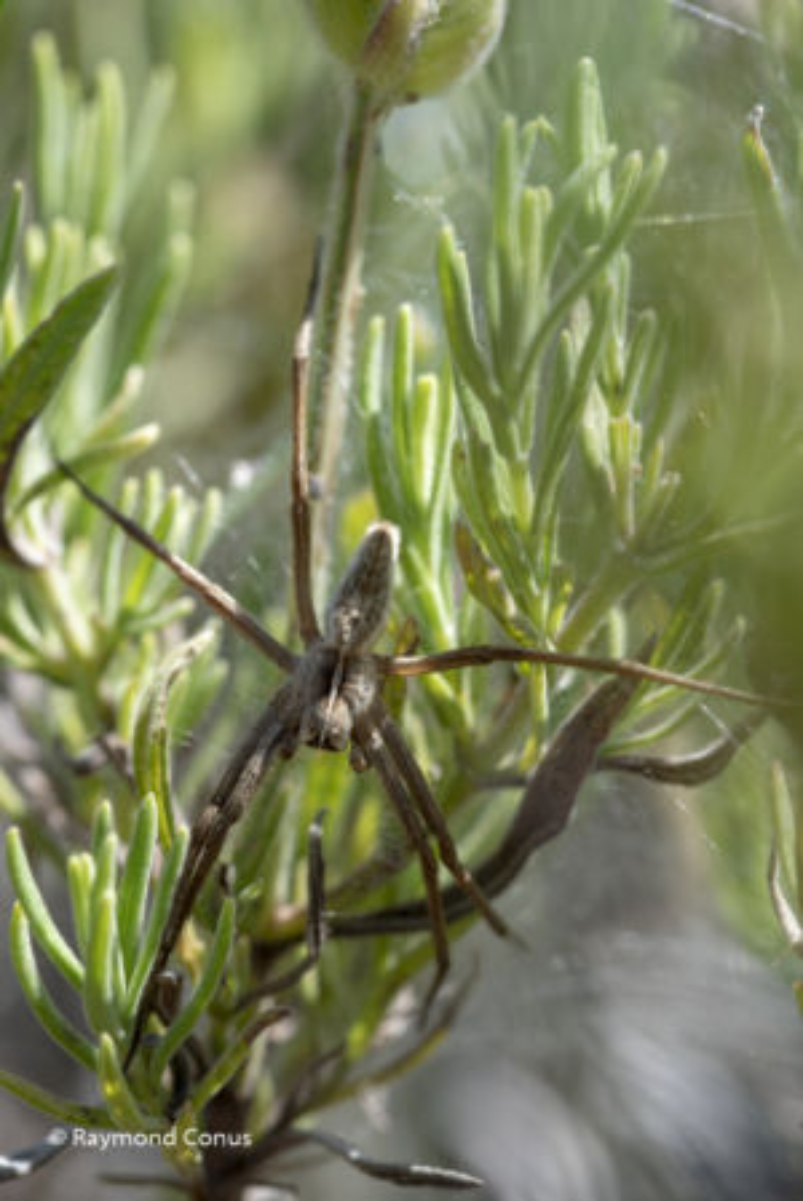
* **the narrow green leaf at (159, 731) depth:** 13.6cm
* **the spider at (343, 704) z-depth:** 13.1cm
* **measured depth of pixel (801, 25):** 13.7cm
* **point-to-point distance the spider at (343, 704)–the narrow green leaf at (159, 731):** 1.3cm
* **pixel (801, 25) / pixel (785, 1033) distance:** 8.0cm
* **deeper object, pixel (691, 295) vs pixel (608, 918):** Pixel (608, 918)
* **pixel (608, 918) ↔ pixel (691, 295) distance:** 7.8cm
